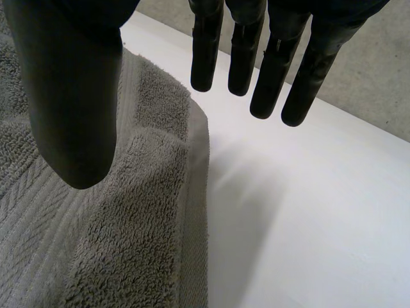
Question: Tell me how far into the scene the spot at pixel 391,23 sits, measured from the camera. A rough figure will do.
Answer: 19 inches

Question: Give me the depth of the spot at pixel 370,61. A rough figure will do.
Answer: 21 inches

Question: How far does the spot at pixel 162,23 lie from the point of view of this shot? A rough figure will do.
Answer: 29 inches

